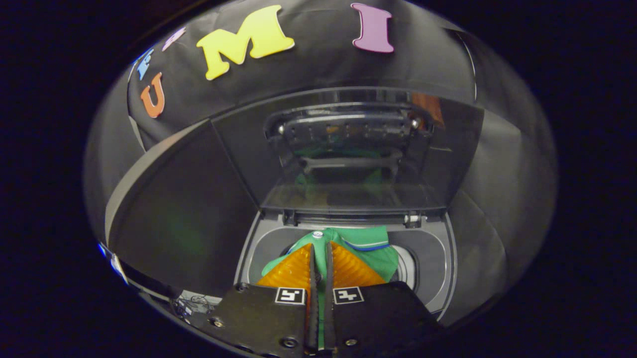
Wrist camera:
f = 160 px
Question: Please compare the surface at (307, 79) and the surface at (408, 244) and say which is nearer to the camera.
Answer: The surface at (408, 244).

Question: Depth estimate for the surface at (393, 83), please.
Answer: Around 0.379 m.

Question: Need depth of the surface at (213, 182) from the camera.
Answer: Around 0.265 m.

